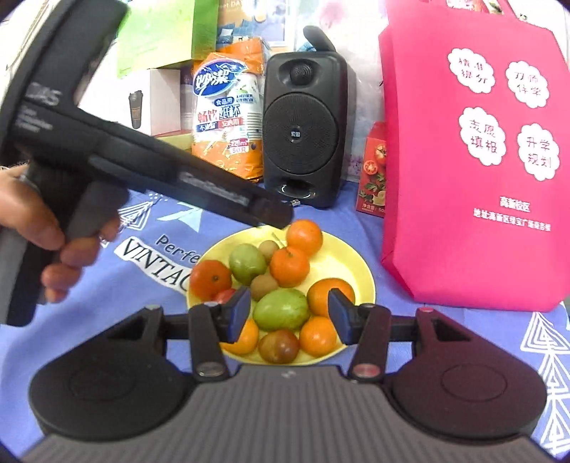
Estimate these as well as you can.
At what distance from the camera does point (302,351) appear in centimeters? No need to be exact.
20
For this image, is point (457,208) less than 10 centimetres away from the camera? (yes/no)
No
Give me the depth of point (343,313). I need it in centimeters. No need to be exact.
10
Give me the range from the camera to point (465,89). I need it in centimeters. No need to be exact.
23
